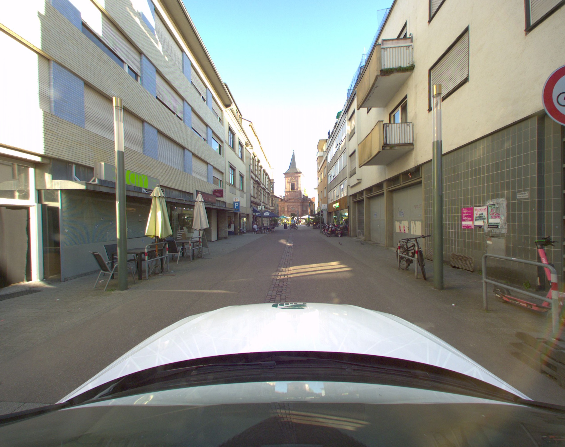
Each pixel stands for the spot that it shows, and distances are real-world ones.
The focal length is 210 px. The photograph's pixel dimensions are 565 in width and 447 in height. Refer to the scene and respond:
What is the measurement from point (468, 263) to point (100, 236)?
37.2ft

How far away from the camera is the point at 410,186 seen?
32.7 feet

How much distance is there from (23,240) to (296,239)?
48.6 feet

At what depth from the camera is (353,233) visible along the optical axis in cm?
1888

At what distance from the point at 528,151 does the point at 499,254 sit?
3001 millimetres

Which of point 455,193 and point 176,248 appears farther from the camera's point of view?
point 176,248

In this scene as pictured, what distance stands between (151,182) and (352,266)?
8133 mm

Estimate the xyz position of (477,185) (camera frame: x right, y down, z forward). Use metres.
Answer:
(5.25, -0.99, 5.82)

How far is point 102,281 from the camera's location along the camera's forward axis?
5562mm

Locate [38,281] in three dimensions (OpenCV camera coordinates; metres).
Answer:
(-6.48, 1.51, 5.53)

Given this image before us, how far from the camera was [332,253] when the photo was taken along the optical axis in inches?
394

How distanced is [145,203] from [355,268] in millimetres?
8934

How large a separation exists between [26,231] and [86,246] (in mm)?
1215

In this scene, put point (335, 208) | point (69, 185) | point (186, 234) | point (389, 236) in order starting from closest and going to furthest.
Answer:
1. point (69, 185)
2. point (389, 236)
3. point (186, 234)
4. point (335, 208)

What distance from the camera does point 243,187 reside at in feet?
89.0

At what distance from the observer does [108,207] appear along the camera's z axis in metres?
7.13

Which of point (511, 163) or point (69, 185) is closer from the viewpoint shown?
point (511, 163)

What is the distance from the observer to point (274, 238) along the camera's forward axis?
65.0 feet

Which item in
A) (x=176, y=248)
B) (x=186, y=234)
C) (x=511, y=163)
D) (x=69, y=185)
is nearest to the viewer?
(x=511, y=163)

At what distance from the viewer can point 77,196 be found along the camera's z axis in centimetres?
606

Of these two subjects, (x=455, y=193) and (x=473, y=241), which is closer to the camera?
(x=473, y=241)

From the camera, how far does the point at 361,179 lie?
15.6 meters

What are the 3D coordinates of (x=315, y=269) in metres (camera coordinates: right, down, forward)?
(0.93, 1.50, 6.87)
